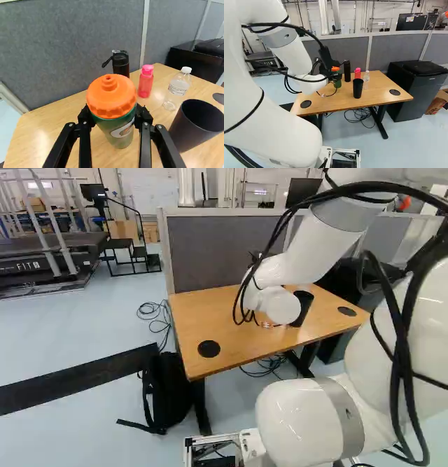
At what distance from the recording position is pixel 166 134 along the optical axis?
0.354ft

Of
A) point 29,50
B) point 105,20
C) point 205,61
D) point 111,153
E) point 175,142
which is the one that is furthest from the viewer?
point 205,61

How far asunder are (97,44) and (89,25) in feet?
0.322

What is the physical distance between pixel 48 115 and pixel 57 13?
0.482 meters

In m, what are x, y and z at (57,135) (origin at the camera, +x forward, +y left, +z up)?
(0.343, 0.238, -0.201)

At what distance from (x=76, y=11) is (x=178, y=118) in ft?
1.870

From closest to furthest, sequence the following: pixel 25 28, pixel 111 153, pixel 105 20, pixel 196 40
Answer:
1. pixel 111 153
2. pixel 25 28
3. pixel 105 20
4. pixel 196 40

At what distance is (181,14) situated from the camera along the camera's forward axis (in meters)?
0.687

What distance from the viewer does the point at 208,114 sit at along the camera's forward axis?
8.18 inches

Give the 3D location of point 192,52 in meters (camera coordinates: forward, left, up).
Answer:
(0.679, -0.645, 0.289)

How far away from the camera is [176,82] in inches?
12.43

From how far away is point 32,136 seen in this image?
1.139 ft

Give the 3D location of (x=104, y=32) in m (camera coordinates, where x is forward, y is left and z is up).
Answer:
(0.474, 0.063, 0.316)

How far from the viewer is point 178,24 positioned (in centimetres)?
72.7

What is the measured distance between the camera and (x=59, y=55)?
42.7 centimetres

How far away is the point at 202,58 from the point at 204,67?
0.075 meters

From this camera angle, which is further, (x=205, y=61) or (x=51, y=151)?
(x=205, y=61)

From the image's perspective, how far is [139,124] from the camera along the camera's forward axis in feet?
0.451

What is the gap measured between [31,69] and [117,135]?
20.14 inches

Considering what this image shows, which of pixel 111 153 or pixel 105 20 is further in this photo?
pixel 105 20

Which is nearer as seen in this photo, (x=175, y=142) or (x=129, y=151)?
(x=175, y=142)

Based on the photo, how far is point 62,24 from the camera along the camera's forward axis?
37.3cm

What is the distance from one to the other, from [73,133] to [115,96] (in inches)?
3.16
